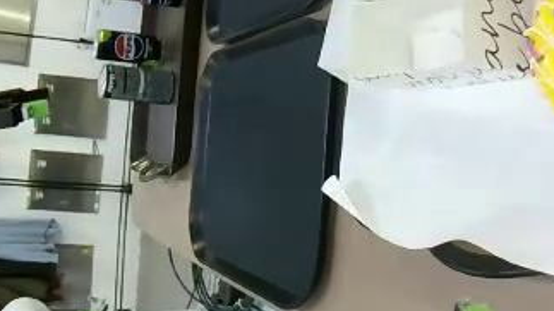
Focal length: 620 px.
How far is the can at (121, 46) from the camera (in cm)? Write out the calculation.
Actual size ~ 10.8 cm
Endpoints: (96, 44), (159, 49)
Size in the image = sqrt((159 - 96)**2 + (49 - 44)**2) = 63 px
Depth = focal length * actual size / size in the image = 620 * 10.8 / 63 = 106.3 cm
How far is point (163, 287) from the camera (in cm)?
368.9
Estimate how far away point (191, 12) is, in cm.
88.9
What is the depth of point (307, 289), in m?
0.524
